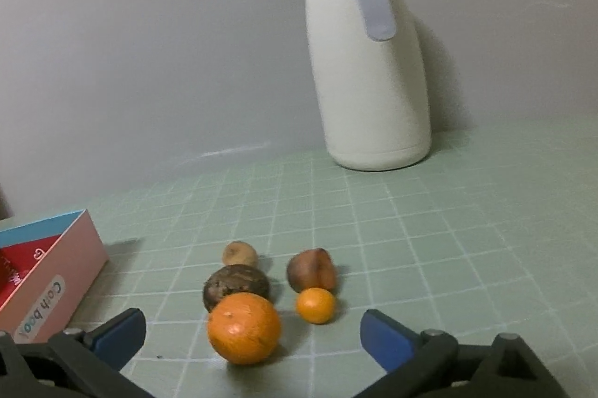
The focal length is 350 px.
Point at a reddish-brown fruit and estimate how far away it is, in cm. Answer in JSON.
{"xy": [311, 270], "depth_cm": 20.3}
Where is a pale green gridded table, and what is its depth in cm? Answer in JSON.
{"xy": [473, 249], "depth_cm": 21.3}
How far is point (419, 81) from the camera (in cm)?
31.5
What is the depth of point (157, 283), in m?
0.277
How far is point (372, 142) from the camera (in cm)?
34.2
